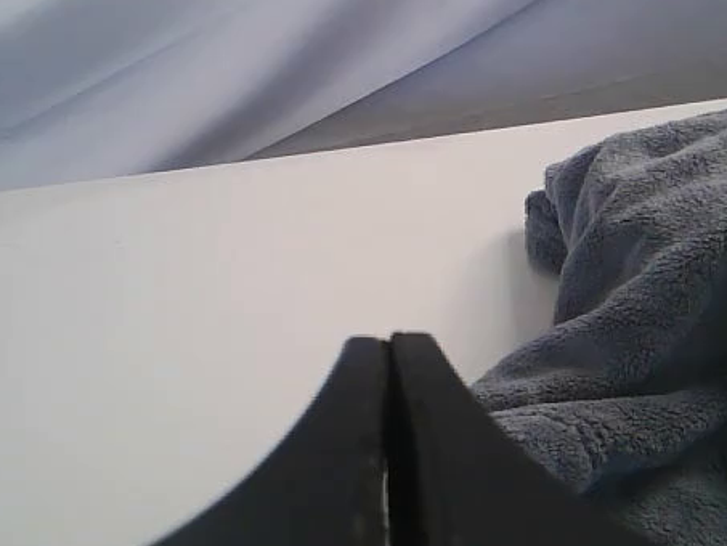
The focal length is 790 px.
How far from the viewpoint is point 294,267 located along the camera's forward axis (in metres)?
0.543

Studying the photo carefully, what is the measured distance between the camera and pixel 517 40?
1052 millimetres

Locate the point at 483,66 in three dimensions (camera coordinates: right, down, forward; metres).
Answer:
(0.167, -0.286, 1.075)

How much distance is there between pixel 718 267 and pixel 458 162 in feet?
1.088

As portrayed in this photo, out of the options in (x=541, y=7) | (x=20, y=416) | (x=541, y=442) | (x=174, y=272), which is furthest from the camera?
(x=541, y=7)

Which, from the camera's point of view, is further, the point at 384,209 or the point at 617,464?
the point at 384,209

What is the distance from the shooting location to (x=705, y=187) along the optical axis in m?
0.340

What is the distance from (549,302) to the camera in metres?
0.454

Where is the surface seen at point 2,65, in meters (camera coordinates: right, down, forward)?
(-0.497, -0.287, 1.092)

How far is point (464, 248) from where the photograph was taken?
0.520m

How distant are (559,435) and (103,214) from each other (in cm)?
49.6

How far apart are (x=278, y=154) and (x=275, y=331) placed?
0.718 m

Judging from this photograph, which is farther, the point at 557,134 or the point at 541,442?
the point at 557,134

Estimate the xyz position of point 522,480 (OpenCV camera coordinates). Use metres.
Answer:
(0.015, 0.020, 0.078)

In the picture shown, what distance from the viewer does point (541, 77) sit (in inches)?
42.49

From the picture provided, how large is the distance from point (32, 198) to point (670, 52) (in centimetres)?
82.0

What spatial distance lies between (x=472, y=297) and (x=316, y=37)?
686mm

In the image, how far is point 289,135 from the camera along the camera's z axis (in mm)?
1148

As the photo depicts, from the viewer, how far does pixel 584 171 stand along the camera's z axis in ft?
1.384

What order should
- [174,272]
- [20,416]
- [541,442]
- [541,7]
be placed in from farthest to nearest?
[541,7] → [174,272] → [20,416] → [541,442]

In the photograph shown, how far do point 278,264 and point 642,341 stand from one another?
0.288 m

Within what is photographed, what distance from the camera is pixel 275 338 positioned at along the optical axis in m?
0.478

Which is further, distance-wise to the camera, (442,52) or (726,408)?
(442,52)
